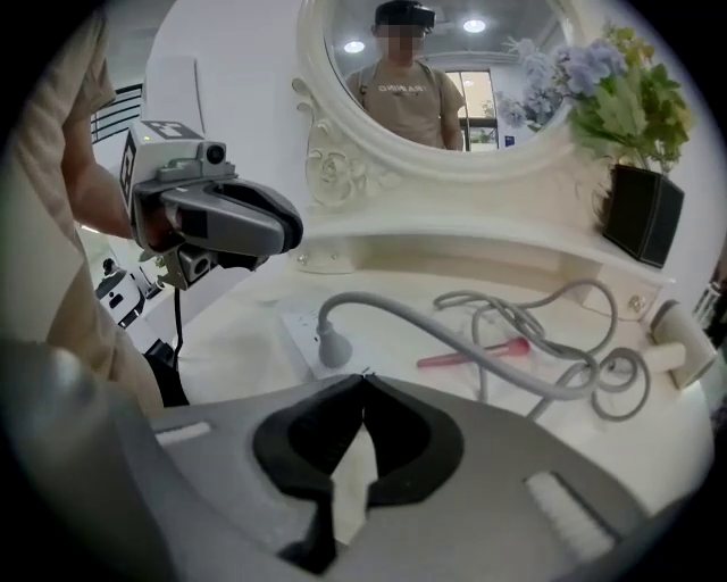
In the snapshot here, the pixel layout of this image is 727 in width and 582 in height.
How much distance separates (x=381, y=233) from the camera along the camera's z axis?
24.1 centimetres

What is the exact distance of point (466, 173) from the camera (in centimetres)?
22.2

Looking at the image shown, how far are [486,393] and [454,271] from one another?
209 millimetres

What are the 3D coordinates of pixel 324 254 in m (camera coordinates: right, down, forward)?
(-0.076, -0.066, 0.315)

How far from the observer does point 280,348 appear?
20.3 cm

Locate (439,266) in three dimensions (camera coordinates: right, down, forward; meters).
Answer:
(0.137, -0.041, 0.300)

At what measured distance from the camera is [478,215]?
246 mm

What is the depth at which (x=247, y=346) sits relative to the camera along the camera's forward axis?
21.3 cm

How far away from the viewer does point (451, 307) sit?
0.695ft

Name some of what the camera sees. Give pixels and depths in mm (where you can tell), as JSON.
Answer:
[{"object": "grey plug", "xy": [333, 346]}, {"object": "ornate oval mirror", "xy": [454, 81]}, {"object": "white power strip", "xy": [294, 331]}, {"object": "flower pot", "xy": [643, 209]}, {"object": "pink stick", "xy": [449, 360], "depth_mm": 154}]

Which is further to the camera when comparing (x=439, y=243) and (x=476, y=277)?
(x=439, y=243)

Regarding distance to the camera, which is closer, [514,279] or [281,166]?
[514,279]

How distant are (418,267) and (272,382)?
28.8 cm

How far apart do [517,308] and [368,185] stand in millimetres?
323

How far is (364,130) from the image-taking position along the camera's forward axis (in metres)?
0.24

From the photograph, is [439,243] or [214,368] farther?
[439,243]

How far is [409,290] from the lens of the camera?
260 mm

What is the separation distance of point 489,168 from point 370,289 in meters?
0.28
